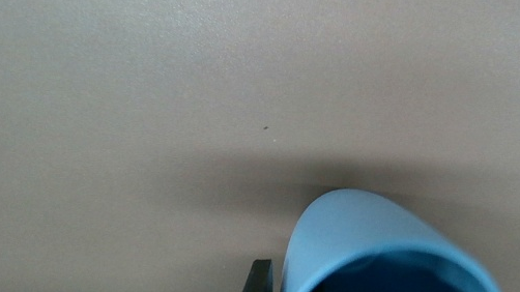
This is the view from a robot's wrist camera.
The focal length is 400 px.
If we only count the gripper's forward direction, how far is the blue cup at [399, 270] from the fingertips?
26 millimetres

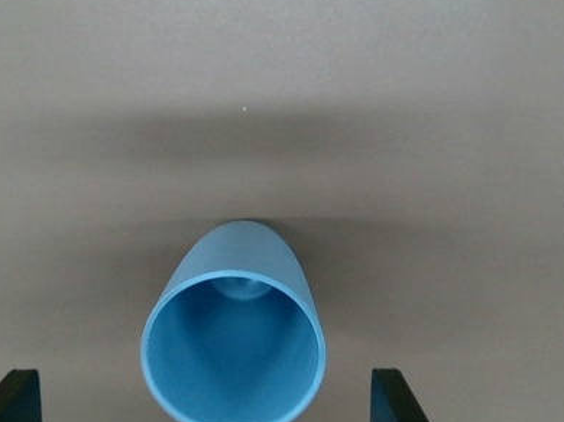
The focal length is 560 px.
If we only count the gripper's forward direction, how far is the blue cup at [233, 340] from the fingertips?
146 millimetres

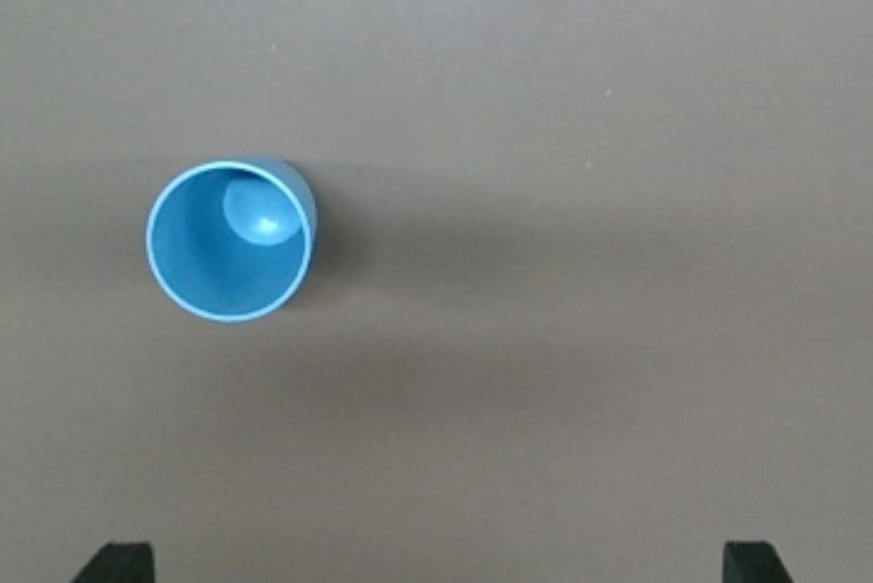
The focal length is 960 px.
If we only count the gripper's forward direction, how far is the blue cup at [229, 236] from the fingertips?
383 millimetres

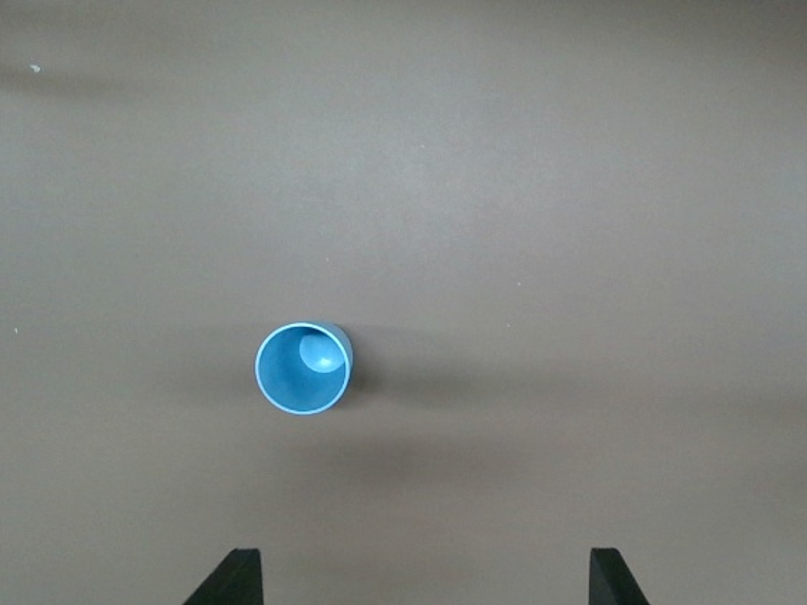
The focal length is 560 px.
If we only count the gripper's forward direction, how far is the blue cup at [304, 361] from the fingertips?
394 millimetres

